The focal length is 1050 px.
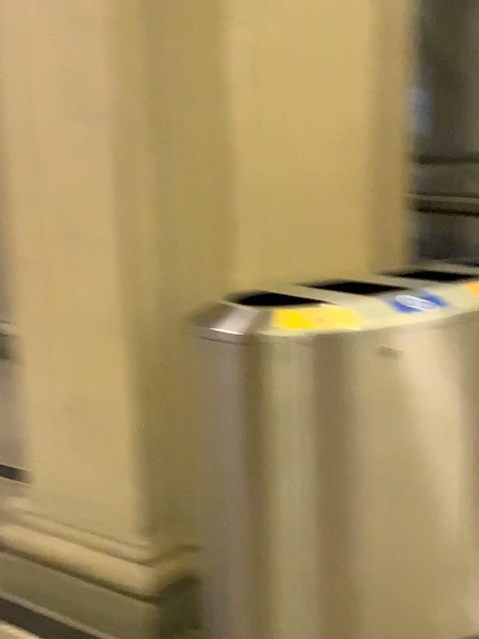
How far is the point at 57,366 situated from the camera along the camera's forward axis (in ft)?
9.79

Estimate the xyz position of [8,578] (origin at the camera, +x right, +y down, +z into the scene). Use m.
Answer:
(-0.73, 0.82, 3.26)

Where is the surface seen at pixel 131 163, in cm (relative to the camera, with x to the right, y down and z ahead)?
(-30, -43, 293)

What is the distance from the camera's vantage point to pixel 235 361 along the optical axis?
2377 mm

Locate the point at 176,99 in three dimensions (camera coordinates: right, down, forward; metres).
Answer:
(-0.17, -0.59, 2.86)

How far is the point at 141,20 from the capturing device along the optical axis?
286 cm

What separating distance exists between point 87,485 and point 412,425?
3.24 ft

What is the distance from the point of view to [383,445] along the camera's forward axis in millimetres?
2591

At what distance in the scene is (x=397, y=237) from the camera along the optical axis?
363 cm

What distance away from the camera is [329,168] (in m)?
3.26

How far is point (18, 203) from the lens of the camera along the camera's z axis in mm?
2974

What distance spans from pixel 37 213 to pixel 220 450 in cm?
94

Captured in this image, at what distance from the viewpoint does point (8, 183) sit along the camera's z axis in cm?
300

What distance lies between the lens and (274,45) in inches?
118
